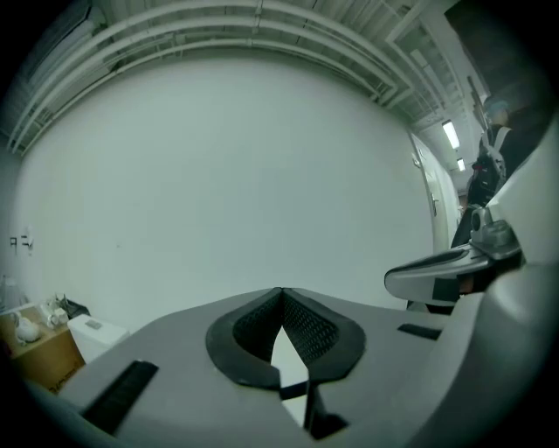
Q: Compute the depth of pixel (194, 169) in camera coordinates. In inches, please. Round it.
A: 20 in
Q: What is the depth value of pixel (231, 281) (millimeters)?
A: 506 mm
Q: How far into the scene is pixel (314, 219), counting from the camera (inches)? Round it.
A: 26 in
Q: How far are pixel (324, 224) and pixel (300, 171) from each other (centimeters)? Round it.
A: 30 cm
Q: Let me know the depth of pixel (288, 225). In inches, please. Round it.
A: 24 in
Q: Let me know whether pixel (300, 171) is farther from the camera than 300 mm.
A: yes
